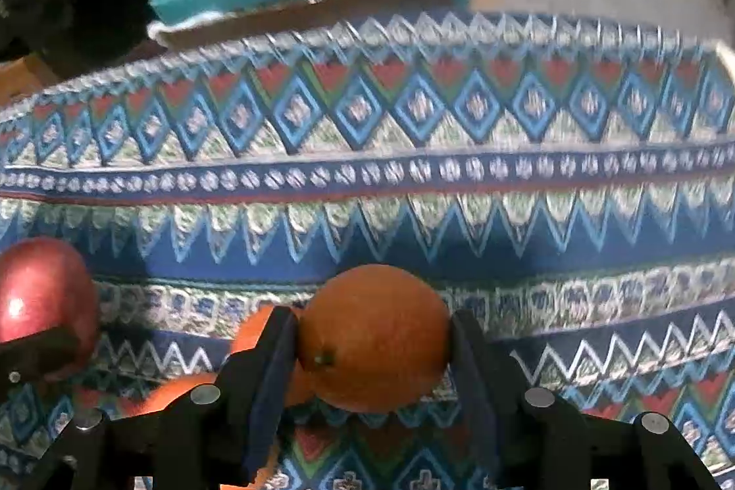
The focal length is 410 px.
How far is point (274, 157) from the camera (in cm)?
23.5
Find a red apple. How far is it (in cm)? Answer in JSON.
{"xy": [35, 287], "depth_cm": 12.8}
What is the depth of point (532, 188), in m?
0.214
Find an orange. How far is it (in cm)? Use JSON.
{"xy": [376, 328], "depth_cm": 10.2}
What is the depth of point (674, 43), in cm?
21.2
